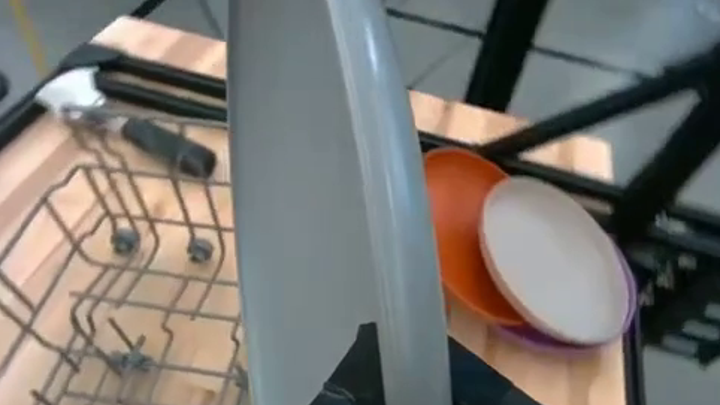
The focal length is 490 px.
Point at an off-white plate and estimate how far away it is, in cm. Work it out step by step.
Pixel: (550, 254)
Edges: (490, 193), (617, 334)
Apparent size = sqrt((617 - 490)^2 + (334 - 193)^2) = 190 px
True size ≈ 18.7 cm
Distance = focal length * true size / apparent size = 490 * 18.7 / 190 = 48.2 cm
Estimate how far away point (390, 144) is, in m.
0.070
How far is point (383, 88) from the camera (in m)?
0.073
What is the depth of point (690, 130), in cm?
46.7
